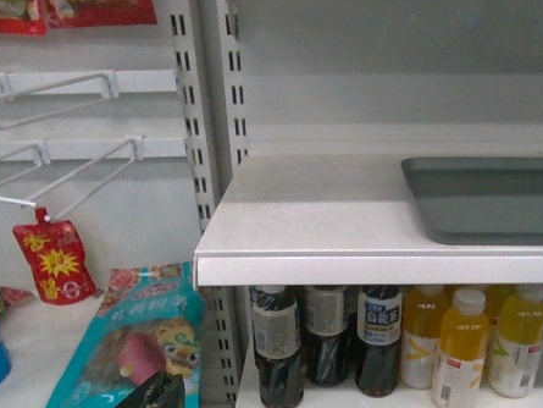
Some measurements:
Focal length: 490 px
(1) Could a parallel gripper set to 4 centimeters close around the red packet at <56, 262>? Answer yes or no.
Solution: No
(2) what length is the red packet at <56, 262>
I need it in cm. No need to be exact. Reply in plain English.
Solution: Approximately 18 centimeters.
